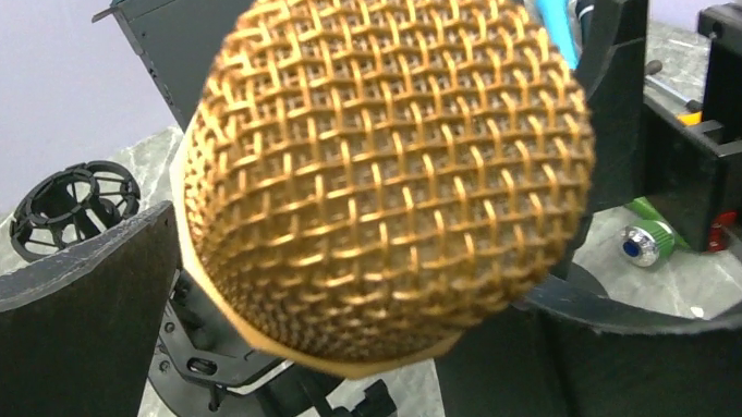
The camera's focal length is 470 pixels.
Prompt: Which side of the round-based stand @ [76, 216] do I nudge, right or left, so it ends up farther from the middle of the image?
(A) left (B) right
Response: B

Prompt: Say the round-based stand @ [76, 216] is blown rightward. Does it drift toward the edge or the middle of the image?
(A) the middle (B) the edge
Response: A

